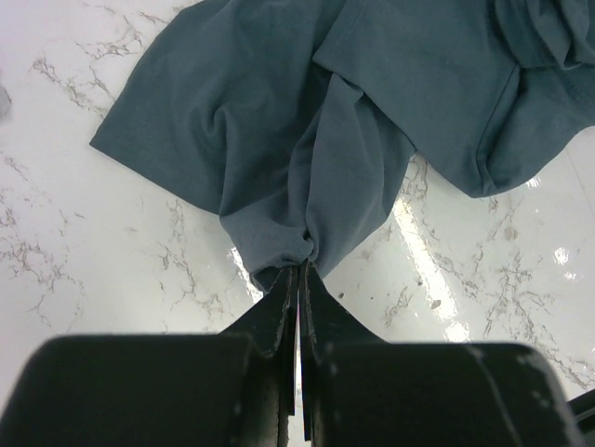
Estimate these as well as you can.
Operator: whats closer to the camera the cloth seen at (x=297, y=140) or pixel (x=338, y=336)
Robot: pixel (x=338, y=336)
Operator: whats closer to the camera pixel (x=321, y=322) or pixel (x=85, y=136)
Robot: pixel (x=321, y=322)
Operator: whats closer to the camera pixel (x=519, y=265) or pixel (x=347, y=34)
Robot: pixel (x=347, y=34)
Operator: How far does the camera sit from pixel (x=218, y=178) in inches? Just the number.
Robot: 11.8
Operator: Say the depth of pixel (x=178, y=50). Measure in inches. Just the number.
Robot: 11.6
